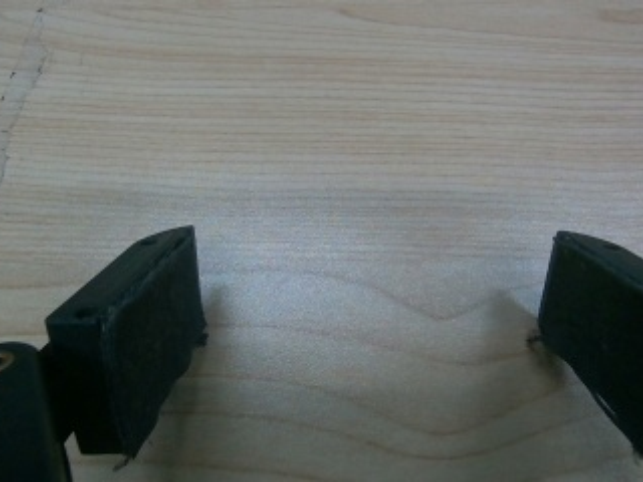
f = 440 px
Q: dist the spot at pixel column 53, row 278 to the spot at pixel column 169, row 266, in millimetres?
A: 56 mm
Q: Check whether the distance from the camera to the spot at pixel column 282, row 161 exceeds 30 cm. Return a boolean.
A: false
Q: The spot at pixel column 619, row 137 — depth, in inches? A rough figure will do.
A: 5 in
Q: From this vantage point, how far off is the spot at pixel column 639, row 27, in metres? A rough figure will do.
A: 0.15 m
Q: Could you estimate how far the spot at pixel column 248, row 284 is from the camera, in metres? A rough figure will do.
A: 0.11 m
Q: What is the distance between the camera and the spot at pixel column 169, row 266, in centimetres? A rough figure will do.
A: 8 cm
